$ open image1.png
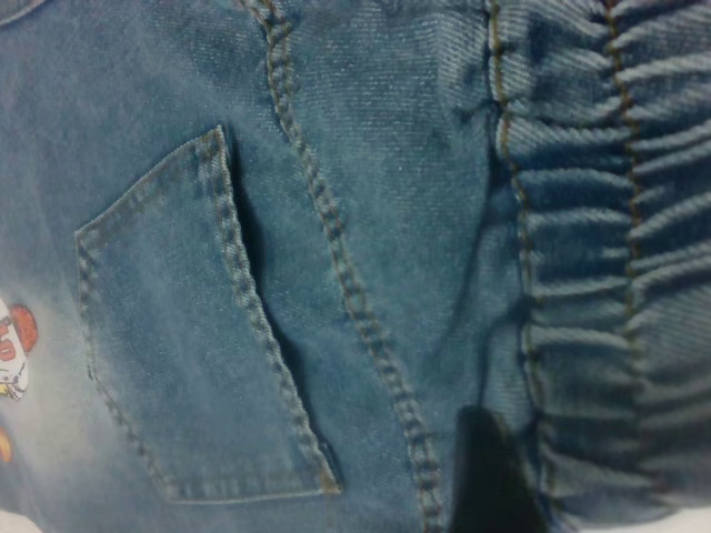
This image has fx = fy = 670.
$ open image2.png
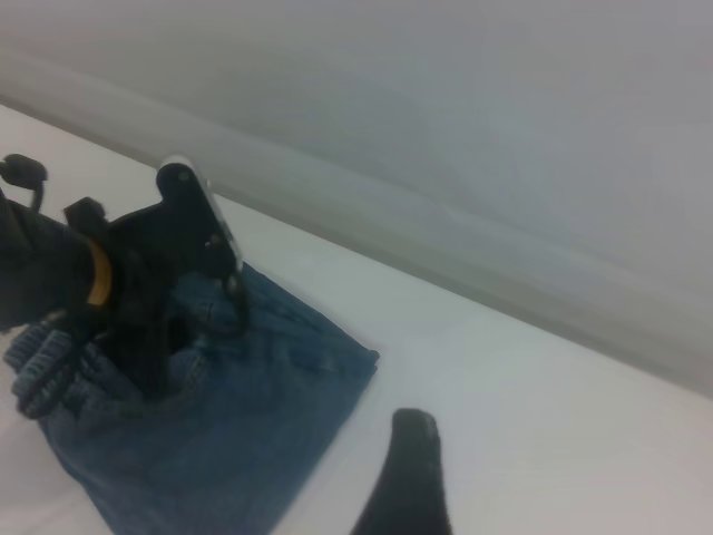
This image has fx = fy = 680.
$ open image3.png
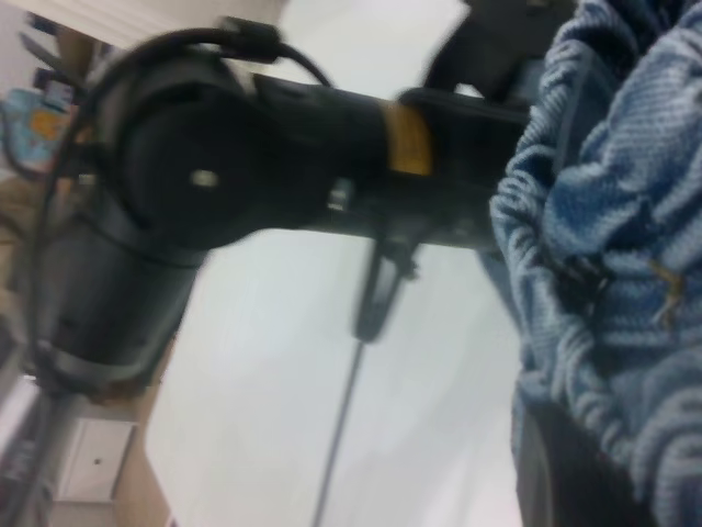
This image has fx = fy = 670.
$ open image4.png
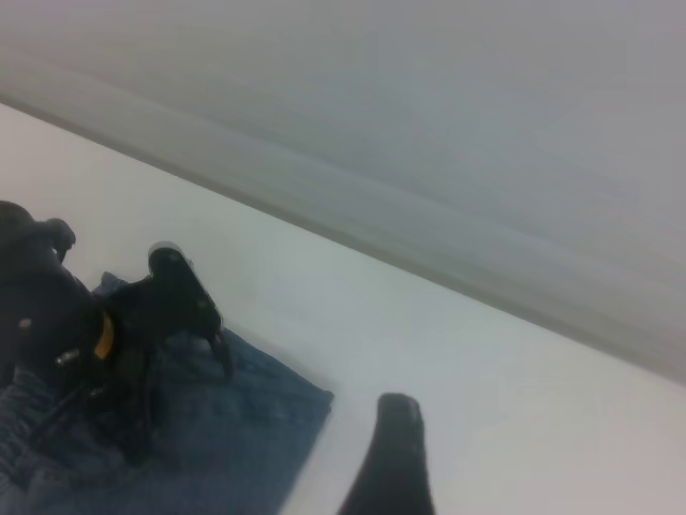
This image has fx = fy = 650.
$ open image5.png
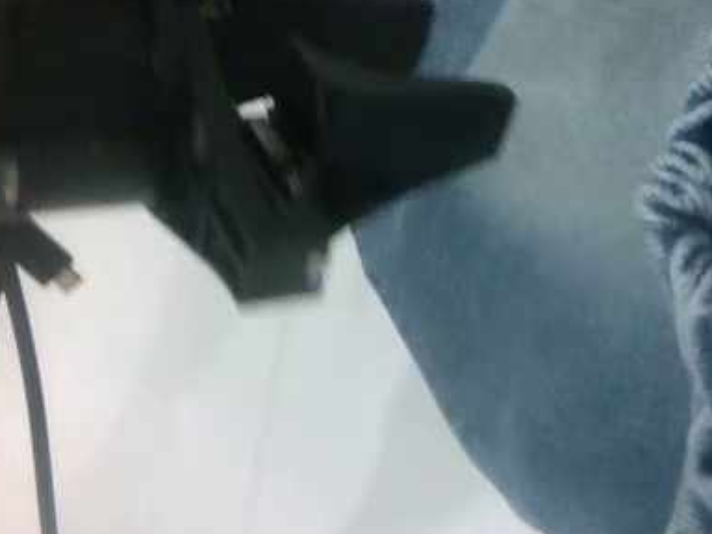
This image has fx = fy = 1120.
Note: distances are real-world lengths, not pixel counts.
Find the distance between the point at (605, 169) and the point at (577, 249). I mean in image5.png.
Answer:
2.7 centimeters
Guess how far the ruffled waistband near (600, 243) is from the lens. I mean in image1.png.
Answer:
12.3 centimeters
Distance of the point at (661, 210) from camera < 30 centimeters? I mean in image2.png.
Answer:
No
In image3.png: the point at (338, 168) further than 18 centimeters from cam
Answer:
Yes
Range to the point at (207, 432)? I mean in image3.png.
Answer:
77.5 centimeters
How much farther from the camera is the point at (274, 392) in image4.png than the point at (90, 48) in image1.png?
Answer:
36.4 centimeters
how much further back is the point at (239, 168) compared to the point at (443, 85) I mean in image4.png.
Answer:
21.1 centimeters
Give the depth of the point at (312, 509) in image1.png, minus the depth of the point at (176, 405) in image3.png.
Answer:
-65.6 centimeters
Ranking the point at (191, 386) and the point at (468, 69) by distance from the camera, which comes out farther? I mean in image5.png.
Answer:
The point at (191, 386)
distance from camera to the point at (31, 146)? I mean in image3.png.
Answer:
267.1 centimeters
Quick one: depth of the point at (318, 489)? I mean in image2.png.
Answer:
58.5 centimeters
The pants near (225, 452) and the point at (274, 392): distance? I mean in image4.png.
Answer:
6.8 centimeters
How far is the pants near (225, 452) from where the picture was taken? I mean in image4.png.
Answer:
56.6 centimeters
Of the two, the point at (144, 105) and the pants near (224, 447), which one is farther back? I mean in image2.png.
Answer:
The point at (144, 105)
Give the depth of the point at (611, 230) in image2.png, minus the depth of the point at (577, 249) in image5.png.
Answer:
26.0 centimeters
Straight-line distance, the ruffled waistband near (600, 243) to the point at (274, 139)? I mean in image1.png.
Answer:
9.1 centimeters
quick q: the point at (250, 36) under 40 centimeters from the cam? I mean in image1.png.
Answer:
Yes
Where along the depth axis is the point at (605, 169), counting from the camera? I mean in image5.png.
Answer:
36.3 centimeters
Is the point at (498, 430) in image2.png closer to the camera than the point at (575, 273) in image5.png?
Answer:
No
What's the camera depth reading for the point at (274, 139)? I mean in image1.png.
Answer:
18.0 centimeters
